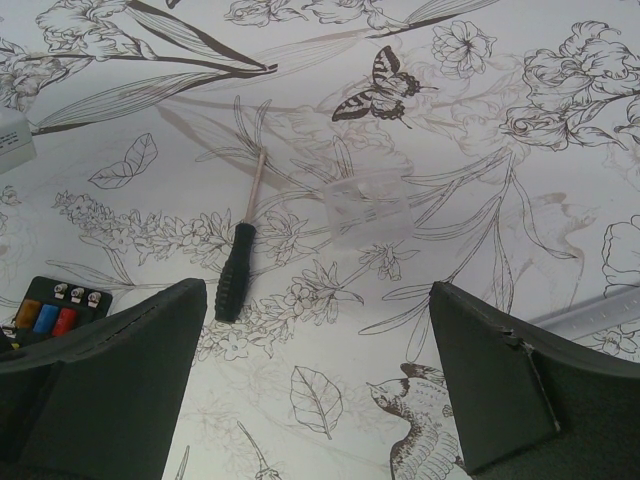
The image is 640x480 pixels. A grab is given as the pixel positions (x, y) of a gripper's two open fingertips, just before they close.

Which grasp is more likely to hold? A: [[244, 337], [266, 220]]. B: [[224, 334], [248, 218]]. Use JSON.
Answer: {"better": "B", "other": "slips"}

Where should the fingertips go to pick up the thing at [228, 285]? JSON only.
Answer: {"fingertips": [[211, 272], [263, 275]]}

